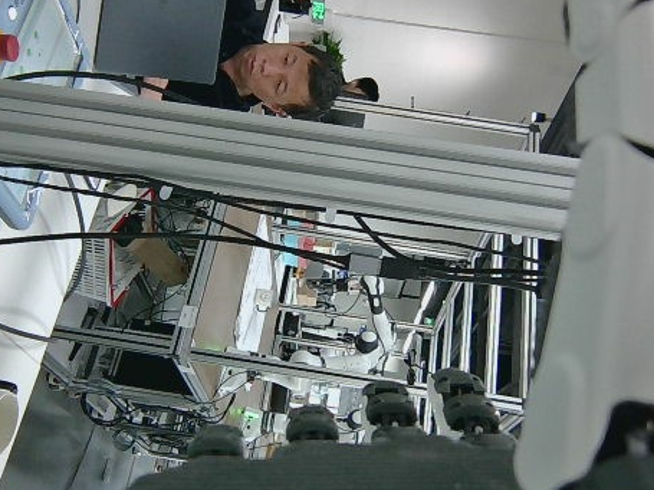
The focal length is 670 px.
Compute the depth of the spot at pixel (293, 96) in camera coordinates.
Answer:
150.6 cm
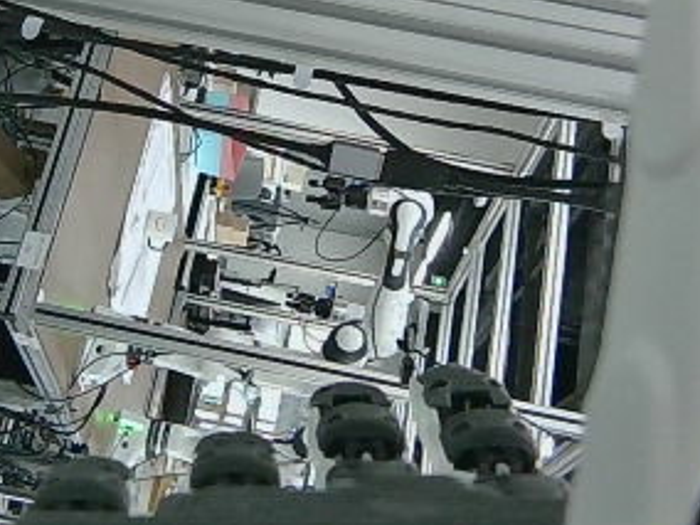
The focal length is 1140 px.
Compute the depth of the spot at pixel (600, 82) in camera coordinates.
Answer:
51.8 cm
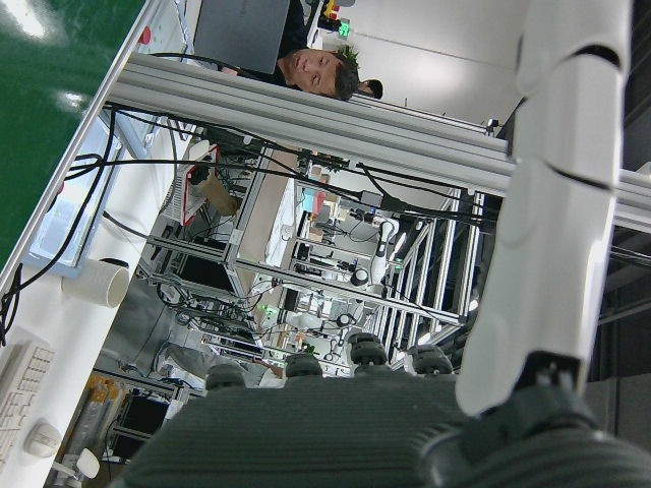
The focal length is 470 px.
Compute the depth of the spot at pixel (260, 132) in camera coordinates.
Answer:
55.7 cm
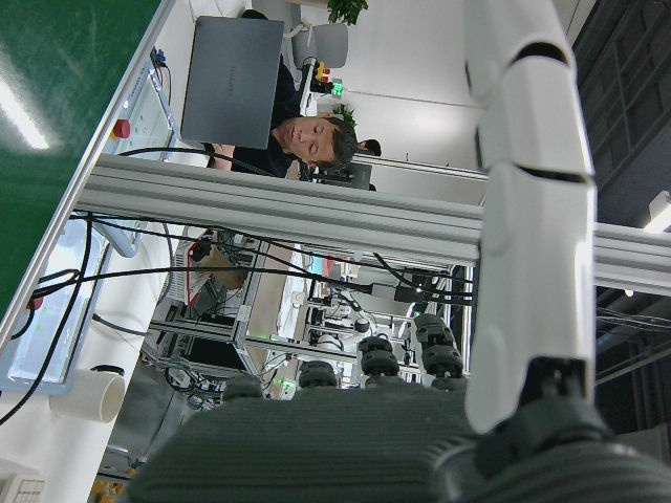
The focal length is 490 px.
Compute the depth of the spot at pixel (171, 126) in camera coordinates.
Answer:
94.0 cm
